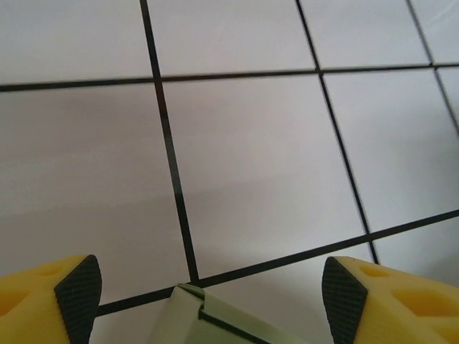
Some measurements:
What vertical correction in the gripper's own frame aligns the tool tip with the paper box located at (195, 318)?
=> down by 51 mm
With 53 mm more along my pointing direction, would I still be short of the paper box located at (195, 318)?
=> no
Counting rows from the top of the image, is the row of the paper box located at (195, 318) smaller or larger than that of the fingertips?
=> larger
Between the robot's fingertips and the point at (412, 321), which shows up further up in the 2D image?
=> the robot's fingertips
